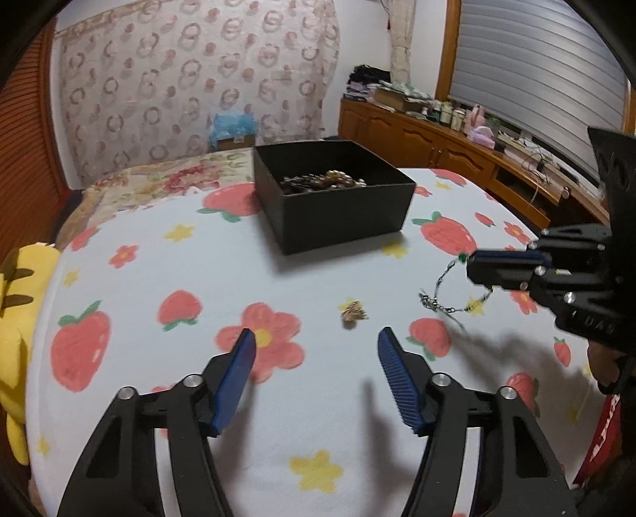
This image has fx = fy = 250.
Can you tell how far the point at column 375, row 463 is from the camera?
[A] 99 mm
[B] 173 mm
A
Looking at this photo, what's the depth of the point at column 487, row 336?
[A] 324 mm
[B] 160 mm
B
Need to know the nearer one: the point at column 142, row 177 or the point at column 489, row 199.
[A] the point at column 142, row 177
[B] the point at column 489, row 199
B
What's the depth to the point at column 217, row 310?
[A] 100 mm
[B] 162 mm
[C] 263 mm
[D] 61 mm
B
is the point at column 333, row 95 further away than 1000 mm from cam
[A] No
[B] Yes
B
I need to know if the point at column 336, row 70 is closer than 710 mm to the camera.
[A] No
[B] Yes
A
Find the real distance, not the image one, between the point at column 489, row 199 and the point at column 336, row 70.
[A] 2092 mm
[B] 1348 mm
A
